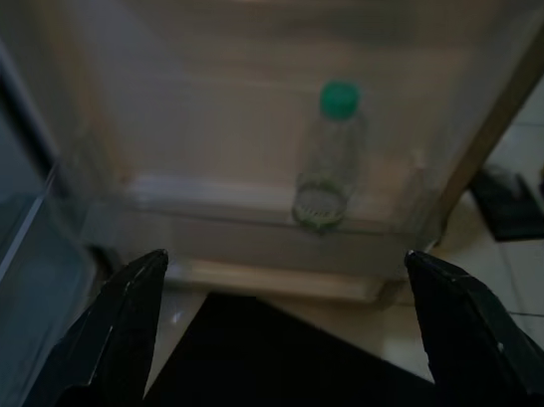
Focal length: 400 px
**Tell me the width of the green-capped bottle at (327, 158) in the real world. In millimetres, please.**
56 millimetres.

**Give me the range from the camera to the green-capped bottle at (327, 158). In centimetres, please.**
37.1 centimetres.

